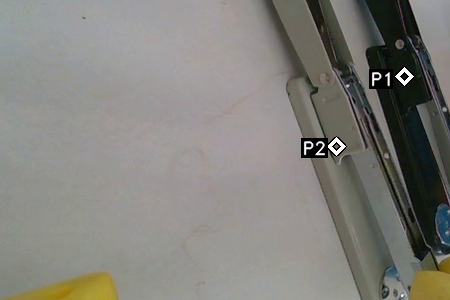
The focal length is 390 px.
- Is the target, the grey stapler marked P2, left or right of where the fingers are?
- Right
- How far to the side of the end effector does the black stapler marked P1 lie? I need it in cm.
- Right 9.5 cm
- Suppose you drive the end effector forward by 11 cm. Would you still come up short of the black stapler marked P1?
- Yes
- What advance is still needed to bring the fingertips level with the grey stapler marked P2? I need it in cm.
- ~11.7 cm
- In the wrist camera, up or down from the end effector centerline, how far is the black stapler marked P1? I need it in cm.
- Up 0.2 cm
